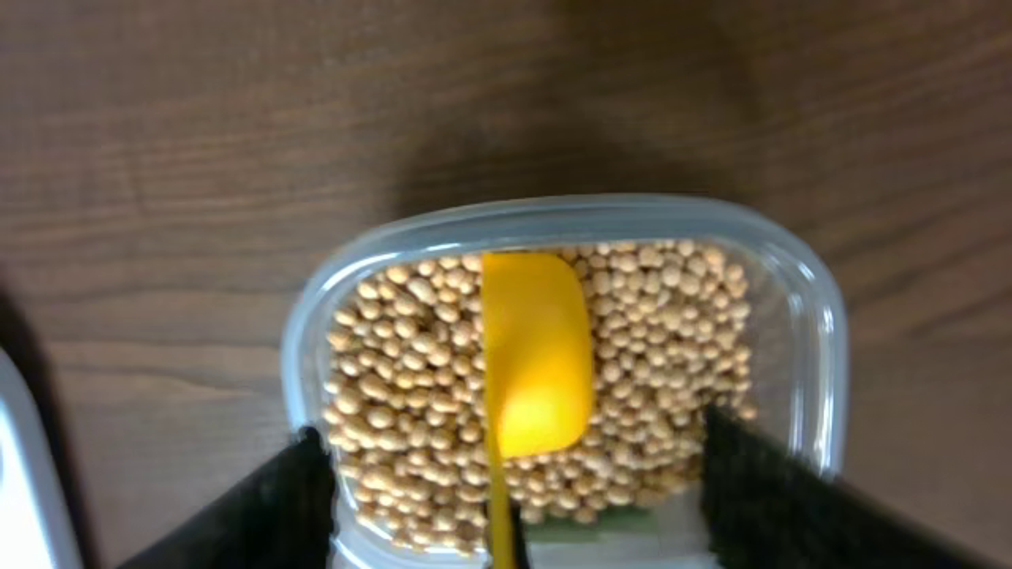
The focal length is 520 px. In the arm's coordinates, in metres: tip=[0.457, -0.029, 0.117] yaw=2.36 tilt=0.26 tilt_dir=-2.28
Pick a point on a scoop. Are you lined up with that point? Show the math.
Scoop: pixel (539, 369)
Spot straight below the gripper: (504, 380)
Offset right in the picture ≈ 0.010 m
Offset up in the picture ≈ 0.003 m
Picture right, in the arm's axes = (cos(yaw), sin(yaw)) = (cos(2.36), sin(2.36)) = (-0.710, 0.704)
Picture up, in the arm's axes = (-sin(yaw), cos(yaw)) = (-0.704, -0.710)
Move = offset right × picture right + offset up × picture up = 0.010 × (-0.710, 0.704) + 0.003 × (-0.704, -0.710) = (-0.009, 0.005) m
Target = tip + move = (0.457, -0.029) + (-0.009, 0.005) = (0.448, -0.024) m
Length of the move = √((-0.009)² + 0.005²) = 0.010 m
Lined up (within 0.02 m)? 0.010 < 0.02, so yes
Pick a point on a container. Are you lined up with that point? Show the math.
Container: pixel (796, 332)
Spot straight below the gripper: (504, 380)
Offset right in the picture ≈ 0.085 m
Offset up in the picture ≈ 0.011 m
Picture right, in the arm's axes = (cos(yaw), sin(yaw)) = (cos(2.36), sin(2.36)) = (-0.710, 0.704)
Picture up, in the arm's axes = (-sin(yaw), cos(yaw)) = (-0.704, -0.710)
Move = offset right × picture right + offset up × picture up = 0.085 × (-0.710, 0.704) + 0.011 × (-0.704, -0.710) = (-0.068, 0.052) m
Target = tip + move = (0.457, -0.029) + (-0.068, 0.052) = (0.389, 0.023) m
Length of the move = √((-0.068)² + 0.052²) = 0.086 m
Lined up (within 0.02 m)? 0.086 ≥ 0.02, so no
